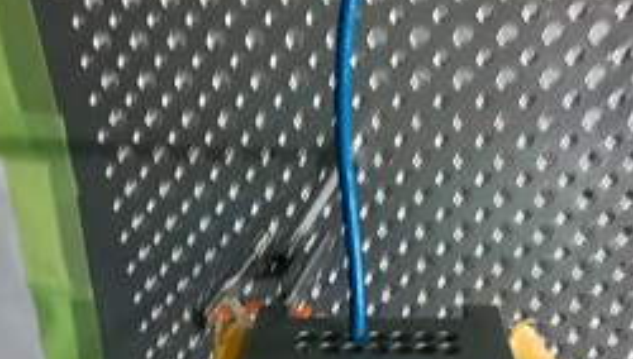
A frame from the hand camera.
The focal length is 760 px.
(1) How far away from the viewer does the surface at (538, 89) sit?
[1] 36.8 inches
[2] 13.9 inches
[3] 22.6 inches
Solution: 2
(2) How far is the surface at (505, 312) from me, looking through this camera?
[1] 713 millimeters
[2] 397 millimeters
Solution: 2
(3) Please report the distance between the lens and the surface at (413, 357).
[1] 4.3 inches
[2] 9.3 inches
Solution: 1
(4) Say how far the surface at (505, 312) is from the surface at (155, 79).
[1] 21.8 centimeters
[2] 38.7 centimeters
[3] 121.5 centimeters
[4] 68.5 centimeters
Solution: 1
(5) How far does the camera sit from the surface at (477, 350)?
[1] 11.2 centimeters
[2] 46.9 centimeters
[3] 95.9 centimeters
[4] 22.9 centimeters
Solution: 1
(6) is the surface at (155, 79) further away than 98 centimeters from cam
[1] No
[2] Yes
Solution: 1
